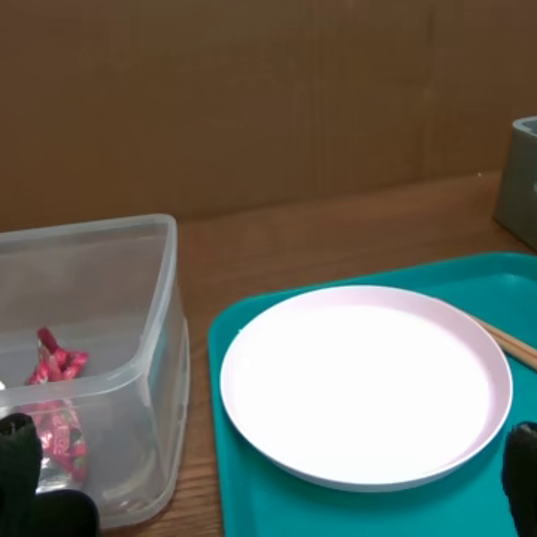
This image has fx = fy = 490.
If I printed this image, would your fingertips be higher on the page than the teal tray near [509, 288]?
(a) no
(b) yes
a
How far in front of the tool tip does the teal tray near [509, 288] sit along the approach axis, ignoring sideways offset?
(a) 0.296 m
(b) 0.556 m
a
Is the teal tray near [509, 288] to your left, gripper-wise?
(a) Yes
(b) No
b
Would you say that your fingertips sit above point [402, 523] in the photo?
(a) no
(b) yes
b
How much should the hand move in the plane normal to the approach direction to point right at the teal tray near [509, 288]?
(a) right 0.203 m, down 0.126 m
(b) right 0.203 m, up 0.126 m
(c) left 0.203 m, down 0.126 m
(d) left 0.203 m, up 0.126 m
a
